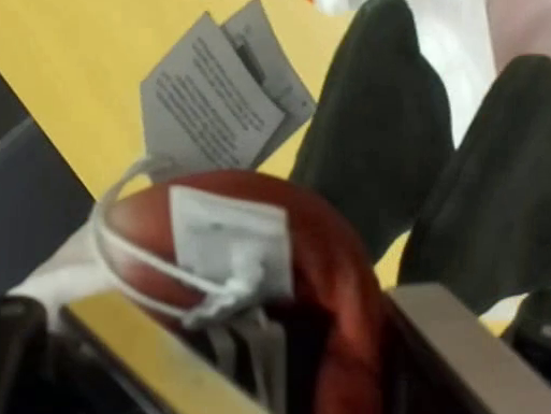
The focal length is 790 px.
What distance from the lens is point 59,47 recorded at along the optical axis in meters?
0.728

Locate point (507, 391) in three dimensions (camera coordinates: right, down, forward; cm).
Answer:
(2.9, 2.3, 10.6)

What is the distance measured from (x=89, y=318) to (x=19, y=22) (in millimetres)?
711

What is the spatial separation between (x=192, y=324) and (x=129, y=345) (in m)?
0.018

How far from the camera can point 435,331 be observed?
117 mm

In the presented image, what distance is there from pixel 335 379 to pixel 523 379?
0.025m

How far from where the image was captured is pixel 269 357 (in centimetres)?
12.2

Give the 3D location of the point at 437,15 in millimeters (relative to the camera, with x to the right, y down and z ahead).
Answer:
(74, -89, 375)

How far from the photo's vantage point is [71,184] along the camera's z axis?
88.8cm

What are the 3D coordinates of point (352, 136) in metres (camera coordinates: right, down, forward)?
(0.015, -0.014, 0.162)

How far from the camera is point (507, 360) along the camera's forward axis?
4.41 inches

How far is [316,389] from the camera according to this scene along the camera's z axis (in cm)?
10.3

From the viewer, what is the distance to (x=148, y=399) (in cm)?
9.5

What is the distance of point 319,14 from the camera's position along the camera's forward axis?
1.669ft

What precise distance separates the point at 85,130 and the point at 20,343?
2.286ft

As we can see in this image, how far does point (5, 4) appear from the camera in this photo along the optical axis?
0.752 meters
